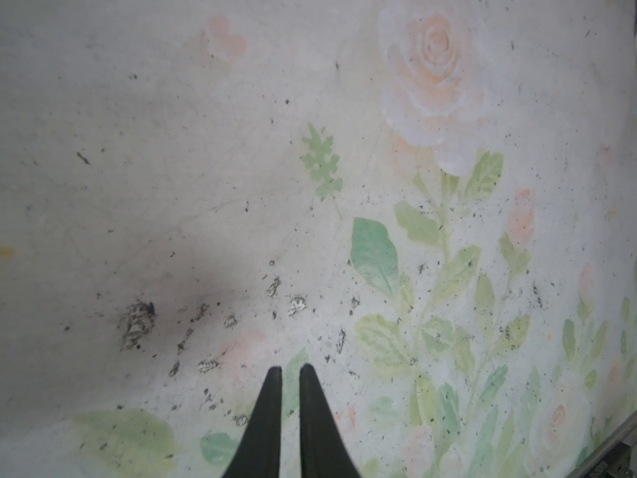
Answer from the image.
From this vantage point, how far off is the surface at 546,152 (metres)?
0.256 m
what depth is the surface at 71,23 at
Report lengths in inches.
3.2 in
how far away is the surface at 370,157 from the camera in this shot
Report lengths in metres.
0.153 m
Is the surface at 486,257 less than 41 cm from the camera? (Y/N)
Y
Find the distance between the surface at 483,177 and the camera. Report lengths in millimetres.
210 mm
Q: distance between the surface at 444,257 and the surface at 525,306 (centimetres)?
12.3 cm
